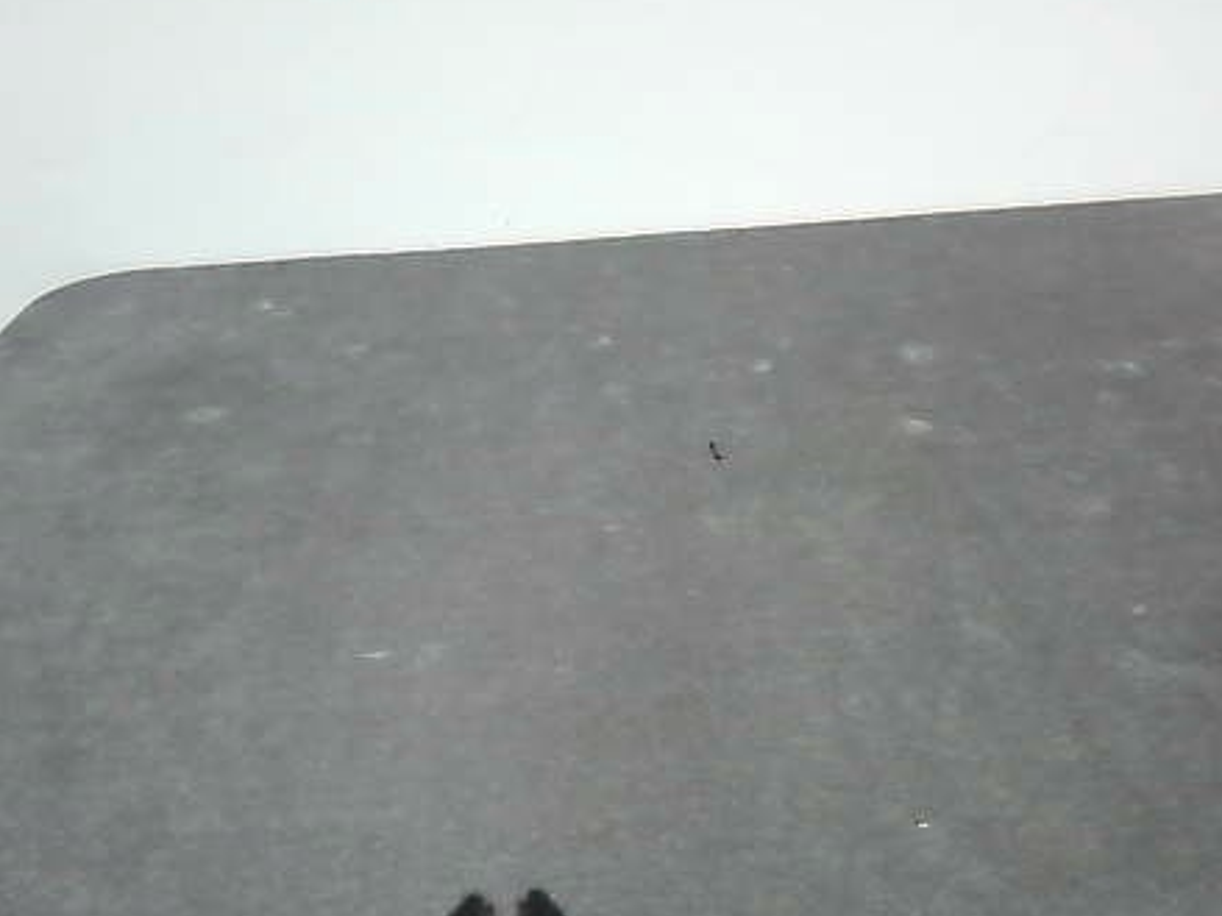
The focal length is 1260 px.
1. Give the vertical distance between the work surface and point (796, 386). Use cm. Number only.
0.0
